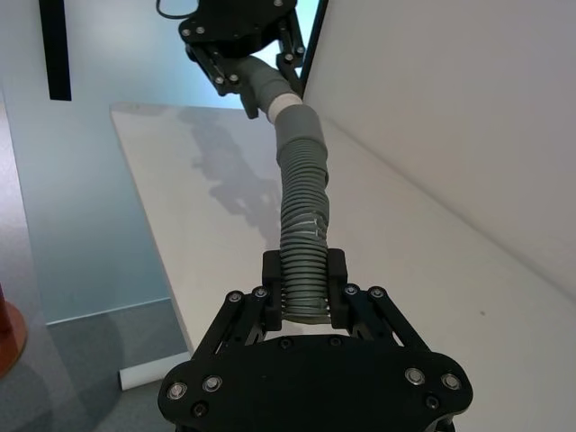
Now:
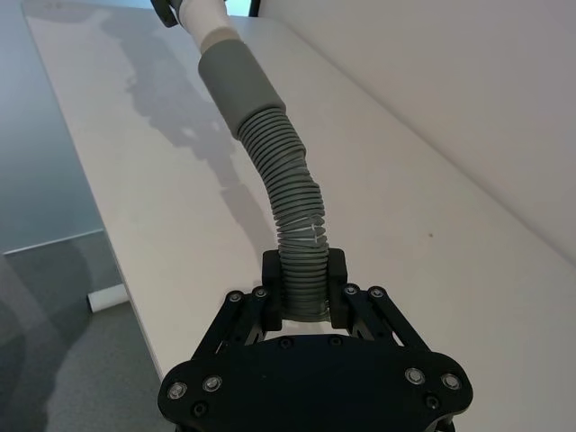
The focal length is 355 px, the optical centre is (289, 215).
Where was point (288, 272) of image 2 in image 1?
moved
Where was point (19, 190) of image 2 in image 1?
[72, 262]
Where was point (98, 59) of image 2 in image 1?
[167, 144]
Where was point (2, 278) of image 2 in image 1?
[40, 349]
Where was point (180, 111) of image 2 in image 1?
[237, 186]
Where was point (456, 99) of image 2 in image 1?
[494, 177]
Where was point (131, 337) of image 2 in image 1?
[159, 420]
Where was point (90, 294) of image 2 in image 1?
[121, 370]
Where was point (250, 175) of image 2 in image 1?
hidden
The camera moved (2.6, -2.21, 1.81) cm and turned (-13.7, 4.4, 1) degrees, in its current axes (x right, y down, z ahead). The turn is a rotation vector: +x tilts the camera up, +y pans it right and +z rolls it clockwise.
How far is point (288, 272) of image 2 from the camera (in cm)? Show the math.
Same point in image 1: it moved, so can't triangulate
Depth by eye ~ 16.9 cm
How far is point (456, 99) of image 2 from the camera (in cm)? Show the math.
Same point in image 1: (494, 177)
Lens distortion: small
Without the rotation = (494, 177) rotated by (13.7, -4.4, -1) degrees = (468, 87)
Parallax in x = 468 - 456 = 12 px
Pixels from centre = 468 - 289 = 179 px
Depth = (focal length * move right - pixels from centre * move ahead) / parallax = (355 * 2.6 - 179 * 1.81) / 12 = (923 - 323.99) / 12 = 599.01 / 12 = 49.9 cm
